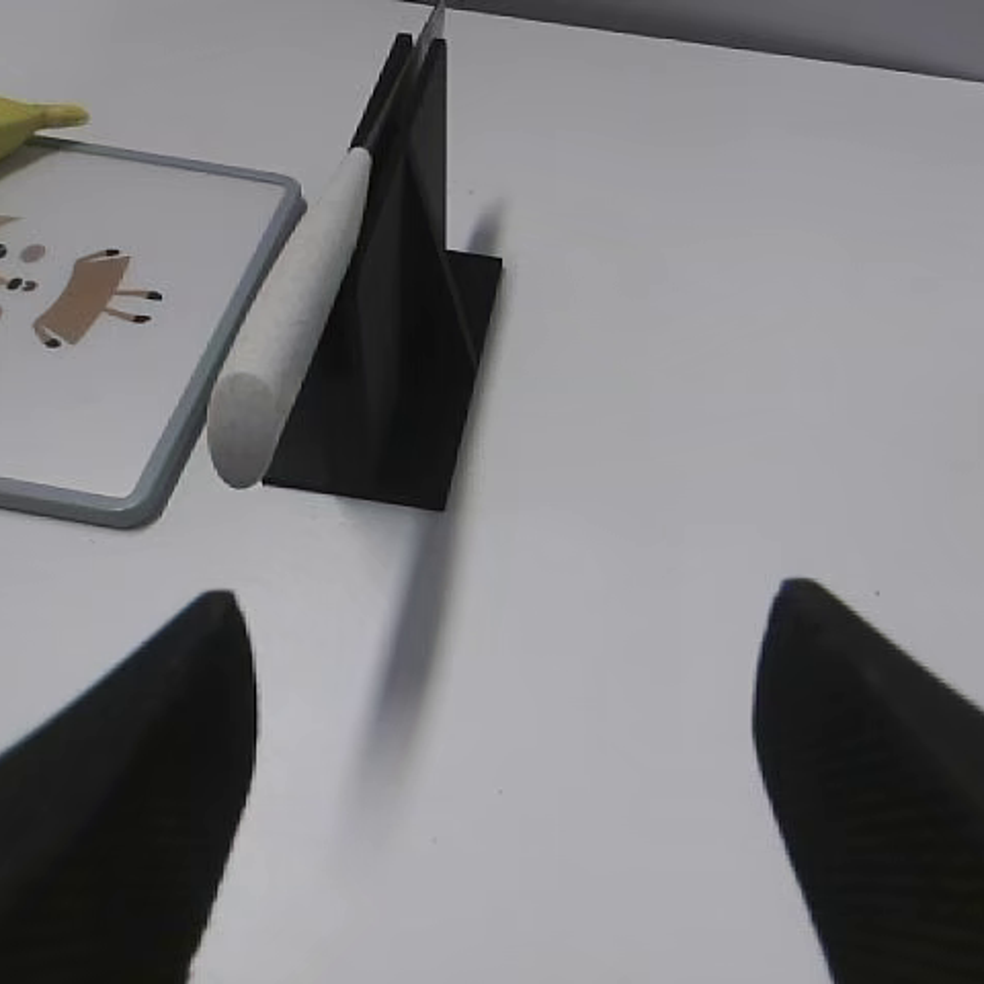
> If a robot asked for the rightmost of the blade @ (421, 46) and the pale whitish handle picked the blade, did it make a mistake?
no
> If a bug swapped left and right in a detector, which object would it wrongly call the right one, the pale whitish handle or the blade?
the pale whitish handle
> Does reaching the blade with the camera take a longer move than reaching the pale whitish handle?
yes
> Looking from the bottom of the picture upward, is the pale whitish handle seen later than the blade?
no
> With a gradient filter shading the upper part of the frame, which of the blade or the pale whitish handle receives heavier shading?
the blade
